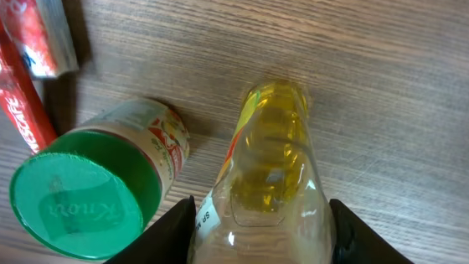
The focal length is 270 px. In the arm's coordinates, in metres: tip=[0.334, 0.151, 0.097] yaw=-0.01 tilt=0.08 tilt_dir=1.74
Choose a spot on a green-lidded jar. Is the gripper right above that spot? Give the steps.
Green-lidded jar: pixel (90, 188)
Spot straight below the gripper: (264, 110)
Error right in the picture ≈ -0.081 m
Error up in the picture ≈ -0.012 m
Picture right, in the arm's axes = (cos(yaw), sin(yaw)) = (cos(-0.01), sin(-0.01)) = (1.000, -0.010)
Picture up, in the arm's axes = (-sin(yaw), cos(yaw)) = (0.010, 1.000)
Move = error right * picture right + error up * picture up = -0.081 * (1.000, -0.010) + (-0.012) * (0.010, 1.000) = (-0.081, -0.011) m
New position = tip + move = (0.334, 0.151) + (-0.081, -0.011) = (0.253, 0.140) m
Distance to move = sqrt((-0.081)^2 + (-0.011)^2) = 0.082 m
Lined up (within 0.02 m)? 0.082 >= 0.02, so no
